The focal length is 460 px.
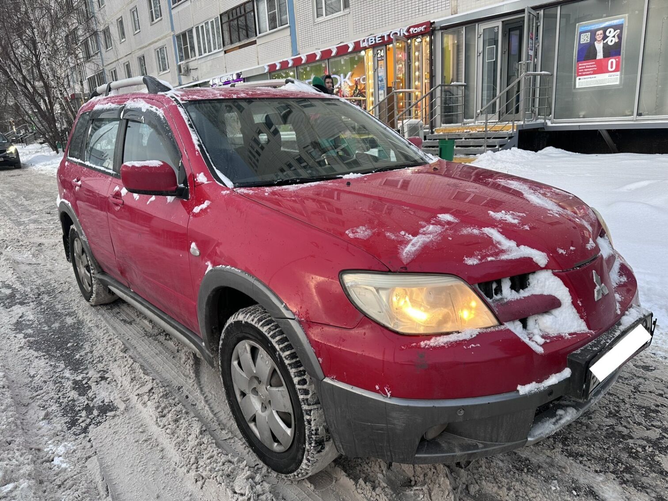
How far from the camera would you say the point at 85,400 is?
2756 millimetres

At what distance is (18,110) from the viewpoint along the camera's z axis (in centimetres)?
2589

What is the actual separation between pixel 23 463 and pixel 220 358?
3.50 ft

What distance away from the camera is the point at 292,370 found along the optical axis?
5.91ft

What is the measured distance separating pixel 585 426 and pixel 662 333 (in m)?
1.20

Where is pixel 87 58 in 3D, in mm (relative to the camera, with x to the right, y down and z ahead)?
(-15047, -11679, 28141)

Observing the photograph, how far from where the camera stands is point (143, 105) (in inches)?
118

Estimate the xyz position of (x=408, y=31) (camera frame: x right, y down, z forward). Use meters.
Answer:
(2.16, -6.39, 13.46)

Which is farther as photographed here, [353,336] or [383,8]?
[383,8]

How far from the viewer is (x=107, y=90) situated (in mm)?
3945

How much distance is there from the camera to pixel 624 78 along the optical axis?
34.2ft

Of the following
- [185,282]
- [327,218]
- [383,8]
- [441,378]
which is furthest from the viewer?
[383,8]

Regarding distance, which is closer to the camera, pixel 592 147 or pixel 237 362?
pixel 237 362

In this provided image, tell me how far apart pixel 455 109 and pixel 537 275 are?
1245 cm

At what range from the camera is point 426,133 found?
12562mm

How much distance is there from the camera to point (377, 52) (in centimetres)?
1476

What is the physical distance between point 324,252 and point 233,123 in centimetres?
135

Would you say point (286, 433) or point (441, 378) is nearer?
point (441, 378)

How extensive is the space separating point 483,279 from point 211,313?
4.38 ft

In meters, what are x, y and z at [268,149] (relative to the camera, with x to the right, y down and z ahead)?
(-0.37, -0.57, 2.63)

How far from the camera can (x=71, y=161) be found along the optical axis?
13.7ft

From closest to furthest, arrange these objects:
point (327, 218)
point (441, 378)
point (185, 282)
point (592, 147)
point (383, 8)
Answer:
point (441, 378), point (327, 218), point (185, 282), point (592, 147), point (383, 8)

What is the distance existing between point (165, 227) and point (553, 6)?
1184cm
